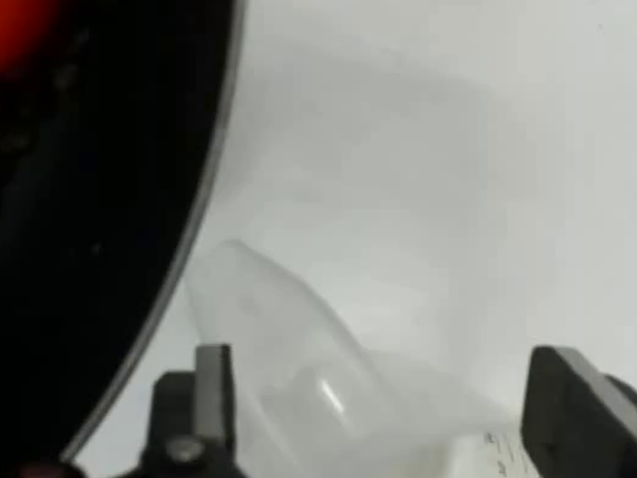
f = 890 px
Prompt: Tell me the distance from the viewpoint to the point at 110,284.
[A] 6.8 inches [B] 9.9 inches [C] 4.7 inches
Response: A

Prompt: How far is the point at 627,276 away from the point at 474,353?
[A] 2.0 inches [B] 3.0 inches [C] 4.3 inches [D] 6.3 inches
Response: A

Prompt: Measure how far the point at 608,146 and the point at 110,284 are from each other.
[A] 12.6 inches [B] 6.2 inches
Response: B

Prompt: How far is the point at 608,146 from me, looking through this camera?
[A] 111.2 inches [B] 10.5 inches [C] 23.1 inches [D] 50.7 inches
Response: B

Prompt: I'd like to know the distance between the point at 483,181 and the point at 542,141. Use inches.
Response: 0.8 inches

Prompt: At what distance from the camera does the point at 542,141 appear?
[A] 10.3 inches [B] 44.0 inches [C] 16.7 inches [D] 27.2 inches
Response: A

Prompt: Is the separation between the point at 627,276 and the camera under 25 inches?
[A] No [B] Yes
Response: B

